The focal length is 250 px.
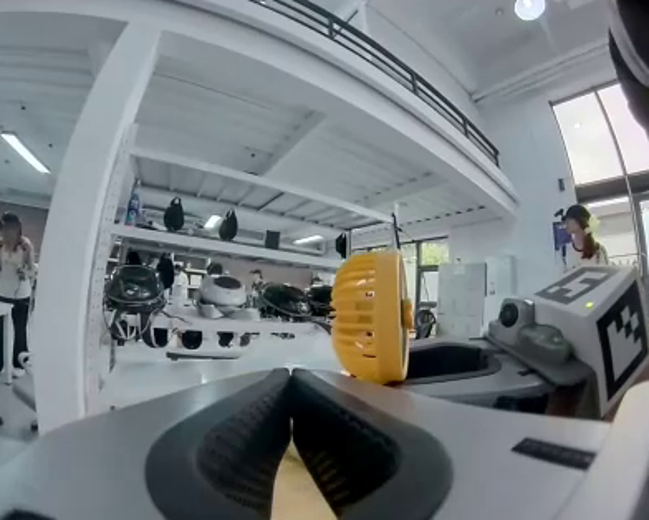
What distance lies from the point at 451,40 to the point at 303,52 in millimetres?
3486

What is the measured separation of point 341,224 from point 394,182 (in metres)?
1.767

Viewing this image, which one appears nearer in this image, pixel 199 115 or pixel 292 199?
pixel 292 199

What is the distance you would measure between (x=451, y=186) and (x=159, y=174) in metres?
3.714

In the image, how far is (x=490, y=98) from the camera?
156.63 inches

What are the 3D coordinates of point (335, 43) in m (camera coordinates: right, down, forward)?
(0.141, -1.671, 1.565)

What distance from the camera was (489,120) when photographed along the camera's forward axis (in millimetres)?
4253

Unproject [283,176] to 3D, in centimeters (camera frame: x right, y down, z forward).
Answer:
(-59.0, -125.7, 357.3)

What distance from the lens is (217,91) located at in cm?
183.2

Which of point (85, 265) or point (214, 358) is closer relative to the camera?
point (85, 265)

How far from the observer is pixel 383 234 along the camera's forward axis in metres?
6.166

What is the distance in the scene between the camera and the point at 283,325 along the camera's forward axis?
4.912 feet

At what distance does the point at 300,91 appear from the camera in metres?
1.624

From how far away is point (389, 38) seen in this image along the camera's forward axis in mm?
2874

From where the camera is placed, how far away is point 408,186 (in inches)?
143.85

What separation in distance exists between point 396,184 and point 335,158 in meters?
1.203

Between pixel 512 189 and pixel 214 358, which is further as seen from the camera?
pixel 512 189

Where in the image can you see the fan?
(373, 317)
